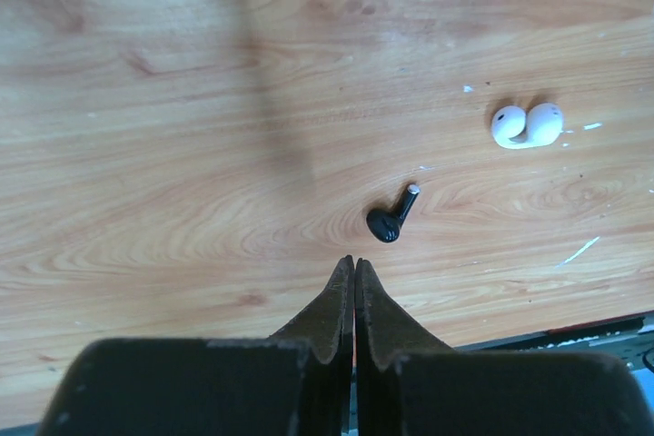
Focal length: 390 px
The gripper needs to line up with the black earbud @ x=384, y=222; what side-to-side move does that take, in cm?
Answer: Just about 1.4 cm right.
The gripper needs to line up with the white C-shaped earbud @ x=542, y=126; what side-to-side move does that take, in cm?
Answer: Just about 7.6 cm right.
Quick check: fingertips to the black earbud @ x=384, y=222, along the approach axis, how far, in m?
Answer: About 0.041 m along the axis.
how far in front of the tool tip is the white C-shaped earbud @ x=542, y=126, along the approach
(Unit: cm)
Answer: Looks like 5.0 cm.
